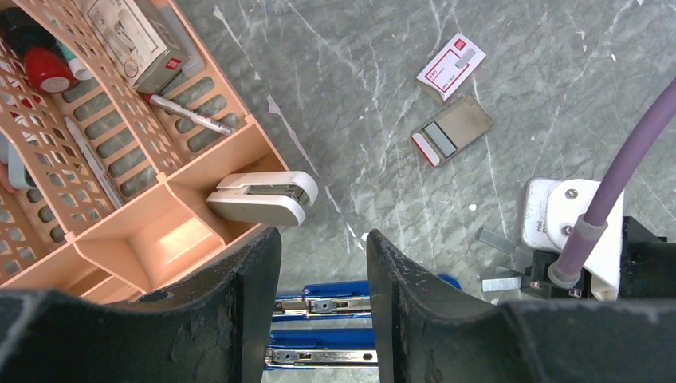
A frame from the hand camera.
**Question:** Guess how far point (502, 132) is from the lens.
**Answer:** 35.5 cm

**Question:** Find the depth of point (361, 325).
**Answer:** 33.2 cm

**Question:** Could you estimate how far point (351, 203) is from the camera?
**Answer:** 34.6 cm

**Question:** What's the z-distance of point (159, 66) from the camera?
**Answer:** 31.8 cm

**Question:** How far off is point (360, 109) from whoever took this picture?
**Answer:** 35.7 cm

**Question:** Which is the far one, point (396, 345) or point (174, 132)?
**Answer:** point (174, 132)

